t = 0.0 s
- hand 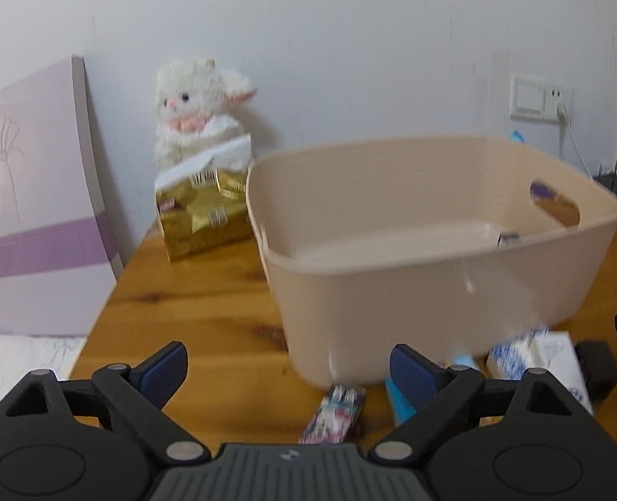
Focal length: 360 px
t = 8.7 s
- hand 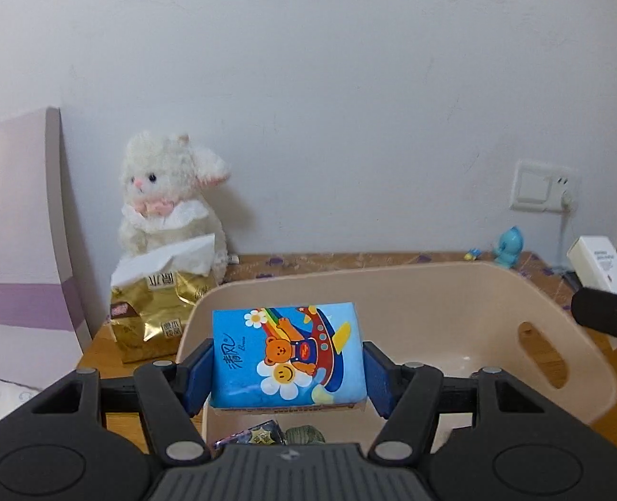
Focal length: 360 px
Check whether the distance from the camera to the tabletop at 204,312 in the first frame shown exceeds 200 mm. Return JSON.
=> {"result": true}
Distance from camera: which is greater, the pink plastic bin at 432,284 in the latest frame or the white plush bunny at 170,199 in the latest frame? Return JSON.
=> {"result": "white plush bunny"}
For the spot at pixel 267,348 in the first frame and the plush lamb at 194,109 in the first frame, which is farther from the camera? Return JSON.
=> {"result": "plush lamb at 194,109 in the first frame"}
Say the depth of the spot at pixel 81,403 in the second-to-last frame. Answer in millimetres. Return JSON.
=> {"result_mm": 78}
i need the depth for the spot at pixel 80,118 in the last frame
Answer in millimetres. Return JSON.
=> {"result_mm": 467}
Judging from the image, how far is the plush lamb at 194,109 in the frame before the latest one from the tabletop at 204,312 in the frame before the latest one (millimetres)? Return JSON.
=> {"result_mm": 294}
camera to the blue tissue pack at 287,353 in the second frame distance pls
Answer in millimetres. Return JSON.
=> {"result_mm": 135}
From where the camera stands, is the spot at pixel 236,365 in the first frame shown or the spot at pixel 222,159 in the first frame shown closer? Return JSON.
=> {"result": "spot at pixel 236,365 in the first frame shown"}
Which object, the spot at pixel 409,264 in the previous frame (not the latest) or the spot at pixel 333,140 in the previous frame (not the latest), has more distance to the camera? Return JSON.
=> {"result": "spot at pixel 333,140 in the previous frame (not the latest)"}
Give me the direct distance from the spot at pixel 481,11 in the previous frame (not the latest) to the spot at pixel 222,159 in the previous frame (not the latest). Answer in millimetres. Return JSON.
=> {"result_mm": 529}
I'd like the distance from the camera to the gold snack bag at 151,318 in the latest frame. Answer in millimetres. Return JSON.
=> {"result_mm": 349}
